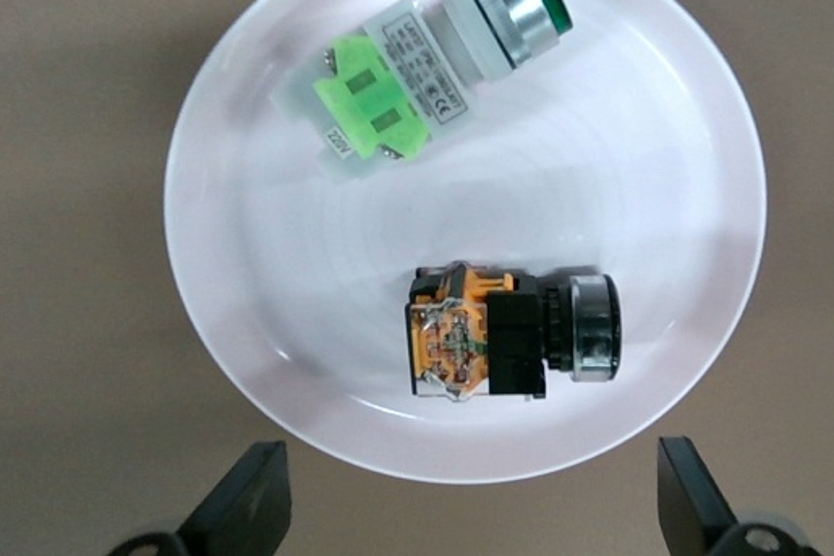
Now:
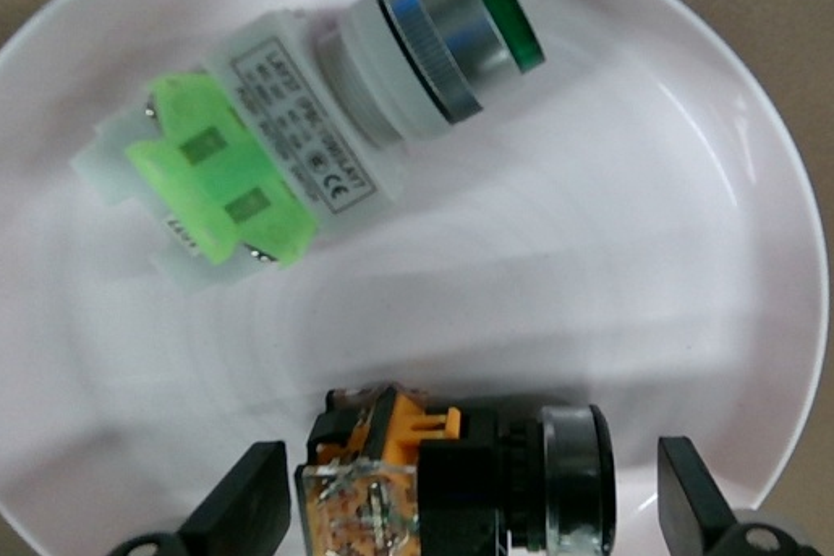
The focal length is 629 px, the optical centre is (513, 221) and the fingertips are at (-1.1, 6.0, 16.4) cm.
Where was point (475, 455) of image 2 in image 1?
[525, 299]
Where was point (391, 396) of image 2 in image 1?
[462, 269]
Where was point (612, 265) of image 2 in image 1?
[618, 176]
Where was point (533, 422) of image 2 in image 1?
[563, 285]
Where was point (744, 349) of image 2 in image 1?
[708, 240]
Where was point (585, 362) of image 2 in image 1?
[599, 247]
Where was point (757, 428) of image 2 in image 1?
[717, 296]
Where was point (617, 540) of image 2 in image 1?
[622, 362]
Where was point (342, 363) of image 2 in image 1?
[427, 247]
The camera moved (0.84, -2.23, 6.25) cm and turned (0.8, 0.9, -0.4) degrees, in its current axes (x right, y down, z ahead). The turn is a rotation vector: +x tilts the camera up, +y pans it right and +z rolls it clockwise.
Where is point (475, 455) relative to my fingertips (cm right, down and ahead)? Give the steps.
Match in image 1: (525, 299)
Lens distortion: small
With the camera's turn undone = (525, 299) rotated by (-0.8, -0.9, 0.4) degrees = (515, 308)
Shift in y = 308 - 455 = -147 px
Pixels from centre = 308 - 221 = 87 px
Depth = (focal length · move down - pixels from centre · move ahead) / shift = (629 · (-2.23) - 87 · 6.25) / (-147) = (-1402.67 - 543.75) / (-147) = -1946.42 / (-147) = 13.2 cm
Right of the camera = (x - centre x) · depth / focal length = (475 - 513) · 13.2 / 629 = -0.8 cm
Down from the camera = (y - centre y) · depth / focal length = (455 - 221) · 13.2 / 629 = 4.9 cm
Offset = (right, down, depth) - fingertips = (-0.8, 4.9, 13.2) - (-1.1, 6.0, 16.4) = (0.3, -1.1, -3.2) cm
Between the fingers? maybe
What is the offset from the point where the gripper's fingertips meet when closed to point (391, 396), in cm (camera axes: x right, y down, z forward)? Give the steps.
Match in image 1: (462, 269)
Lens distortion: small
With the camera's turn undone = (462, 269) rotated by (-0.8, -0.9, 0.4) degrees = (452, 278)
Shift in y = 278 - 396 = -118 px
Pixels from centre = 278 - 221 = 57 px
Depth = (focal length · move down - pixels from centre · move ahead) / shift = (629 · (-2.23) - 57 · 6.25) / (-118) = (-1402.67 - 356.25) / (-118) = -1758.92 / (-118) = 14.9 cm
Right of the camera = (x - centre x) · depth / focal length = (391 - 513) · 14.9 / 629 = -2.9 cm
Down from the camera = (y - centre y) · depth / focal length = (396 - 221) · 14.9 / 629 = 4.1 cm
Offset = (right, down, depth) - fingertips = (-2.9, 4.1, 14.9) - (-1.1, 6.0, 16.4) = (-1.8, -1.9, -1.5) cm
Between the fingers? no
